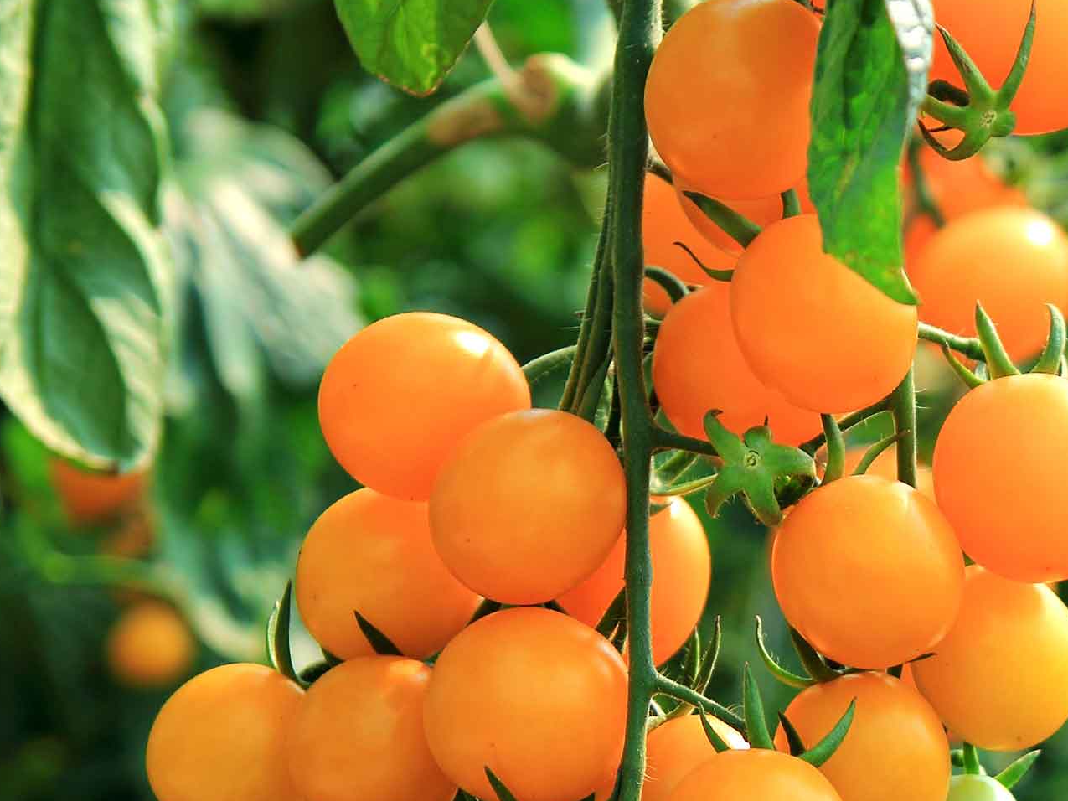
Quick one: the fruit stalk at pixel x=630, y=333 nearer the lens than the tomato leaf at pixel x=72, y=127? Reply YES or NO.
YES

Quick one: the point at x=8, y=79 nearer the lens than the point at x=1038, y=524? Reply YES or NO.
NO

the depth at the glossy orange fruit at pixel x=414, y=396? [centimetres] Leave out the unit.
37.3

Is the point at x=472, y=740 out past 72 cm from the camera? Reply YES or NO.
NO

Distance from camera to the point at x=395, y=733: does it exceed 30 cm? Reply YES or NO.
YES

